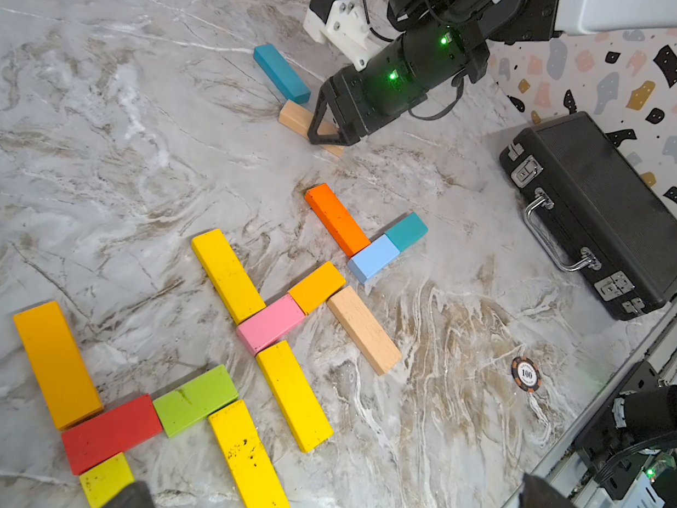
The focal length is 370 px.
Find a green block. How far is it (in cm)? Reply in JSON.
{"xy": [195, 399], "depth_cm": 29.9}
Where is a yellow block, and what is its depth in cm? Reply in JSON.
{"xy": [106, 479], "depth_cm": 25.9}
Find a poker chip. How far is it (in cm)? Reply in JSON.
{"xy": [525, 373], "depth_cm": 44.3}
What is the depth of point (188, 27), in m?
0.490
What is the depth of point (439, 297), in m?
0.447
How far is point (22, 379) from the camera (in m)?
0.275
